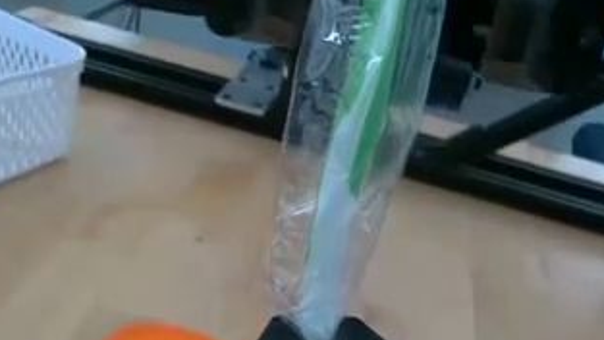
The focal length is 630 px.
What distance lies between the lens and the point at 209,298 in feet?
1.268

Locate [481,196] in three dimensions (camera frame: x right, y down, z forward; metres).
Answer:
(0.165, 0.025, 0.592)

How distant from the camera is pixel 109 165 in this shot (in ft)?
1.642

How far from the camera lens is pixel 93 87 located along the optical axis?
0.620 m

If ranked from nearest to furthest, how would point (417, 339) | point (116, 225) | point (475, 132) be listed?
point (417, 339) < point (116, 225) < point (475, 132)

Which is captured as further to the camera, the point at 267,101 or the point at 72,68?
the point at 267,101

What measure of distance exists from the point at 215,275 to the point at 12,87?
18.2 centimetres

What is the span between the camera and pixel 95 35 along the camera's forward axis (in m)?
0.733

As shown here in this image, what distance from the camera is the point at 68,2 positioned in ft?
11.002

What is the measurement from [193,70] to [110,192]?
23.5 centimetres

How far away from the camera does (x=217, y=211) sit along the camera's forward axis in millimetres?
476

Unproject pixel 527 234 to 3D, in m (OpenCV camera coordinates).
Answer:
(0.196, 0.058, 0.556)

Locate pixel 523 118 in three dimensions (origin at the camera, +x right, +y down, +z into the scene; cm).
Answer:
(19.0, -4.3, 55.8)

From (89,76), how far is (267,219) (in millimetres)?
269

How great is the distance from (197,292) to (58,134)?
180mm

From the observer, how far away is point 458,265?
0.486 meters

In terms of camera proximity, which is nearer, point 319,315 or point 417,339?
point 319,315

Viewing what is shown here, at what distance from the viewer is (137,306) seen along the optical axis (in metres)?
0.366

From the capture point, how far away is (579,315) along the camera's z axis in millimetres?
463

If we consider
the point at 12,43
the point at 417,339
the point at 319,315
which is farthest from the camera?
the point at 12,43

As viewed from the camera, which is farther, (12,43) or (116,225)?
(12,43)

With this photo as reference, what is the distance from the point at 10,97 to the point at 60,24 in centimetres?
37.1

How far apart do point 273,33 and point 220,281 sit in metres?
0.250
